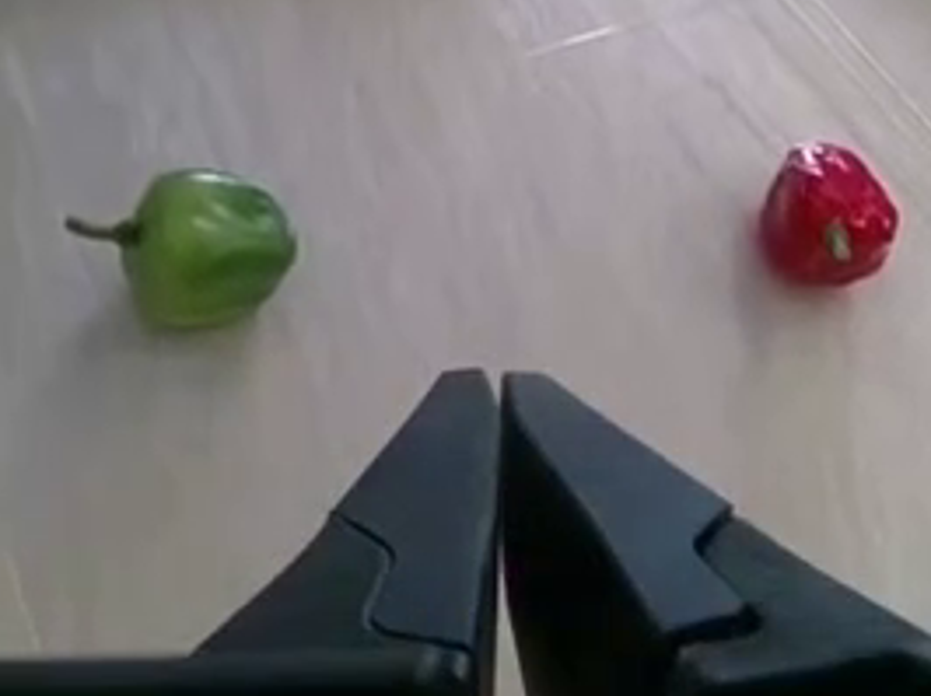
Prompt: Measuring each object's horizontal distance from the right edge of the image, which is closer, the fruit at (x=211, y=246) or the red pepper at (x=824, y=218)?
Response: the red pepper

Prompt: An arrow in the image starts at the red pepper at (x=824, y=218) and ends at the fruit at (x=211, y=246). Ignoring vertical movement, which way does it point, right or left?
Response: left

